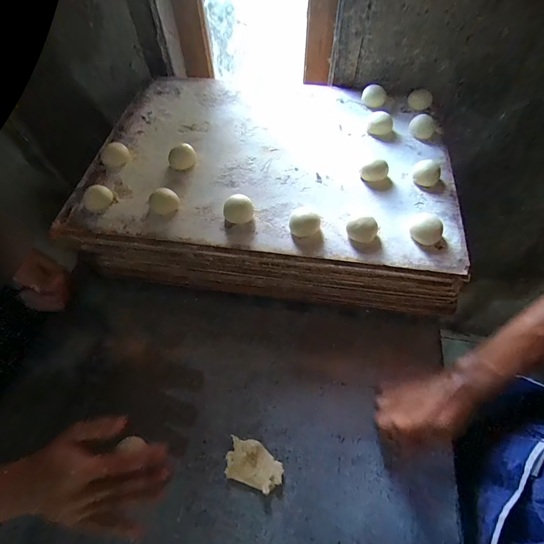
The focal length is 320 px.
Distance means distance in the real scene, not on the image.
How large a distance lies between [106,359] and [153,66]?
0.62 meters

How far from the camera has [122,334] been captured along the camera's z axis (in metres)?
0.51

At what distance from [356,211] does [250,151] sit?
218mm

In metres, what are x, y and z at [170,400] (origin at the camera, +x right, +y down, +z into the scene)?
(-0.144, 0.183, 0.461)

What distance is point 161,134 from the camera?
60.0 centimetres

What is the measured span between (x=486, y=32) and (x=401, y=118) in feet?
0.56

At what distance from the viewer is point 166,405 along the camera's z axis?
458 millimetres

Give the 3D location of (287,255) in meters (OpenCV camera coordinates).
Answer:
(0.021, -0.023, 0.446)

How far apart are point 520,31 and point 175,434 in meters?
0.82

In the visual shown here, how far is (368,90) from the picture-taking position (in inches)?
24.28

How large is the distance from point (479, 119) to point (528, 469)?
62.9 centimetres

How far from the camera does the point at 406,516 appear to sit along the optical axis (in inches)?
15.18

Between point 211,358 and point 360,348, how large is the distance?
0.23 m

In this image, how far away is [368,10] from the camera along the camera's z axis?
1.858 feet

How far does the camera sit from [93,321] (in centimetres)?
49.8

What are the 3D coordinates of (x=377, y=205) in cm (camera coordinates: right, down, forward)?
(15.9, -10.1, 49.0)

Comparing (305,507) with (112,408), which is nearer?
(305,507)

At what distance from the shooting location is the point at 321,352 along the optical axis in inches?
19.47

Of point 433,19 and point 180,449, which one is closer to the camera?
point 180,449

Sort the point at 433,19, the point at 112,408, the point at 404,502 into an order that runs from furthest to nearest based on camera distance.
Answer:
the point at 433,19 > the point at 112,408 > the point at 404,502

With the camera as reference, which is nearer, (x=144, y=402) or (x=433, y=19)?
(x=144, y=402)

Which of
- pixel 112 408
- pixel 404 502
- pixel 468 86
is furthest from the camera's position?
pixel 468 86

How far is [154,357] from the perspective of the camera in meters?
0.49
